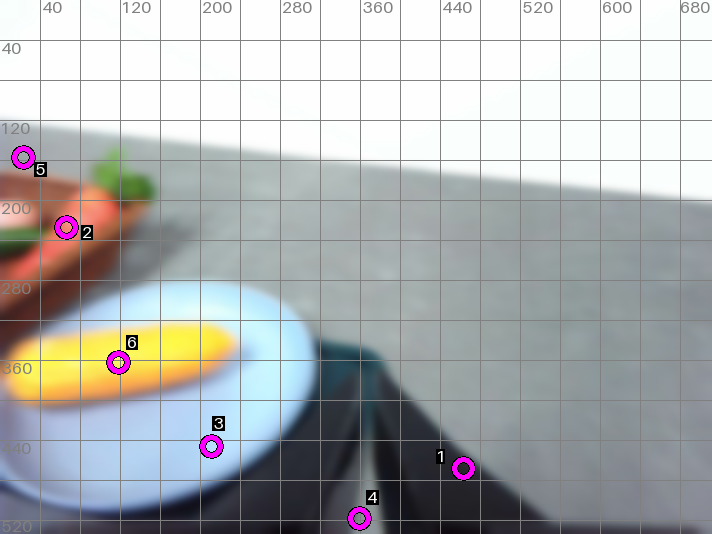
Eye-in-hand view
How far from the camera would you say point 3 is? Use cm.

30.8

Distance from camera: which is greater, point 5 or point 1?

point 5

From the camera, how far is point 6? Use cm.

31.6

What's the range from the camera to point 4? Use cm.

28.0

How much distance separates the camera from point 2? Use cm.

41.3

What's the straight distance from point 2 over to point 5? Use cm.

38.5

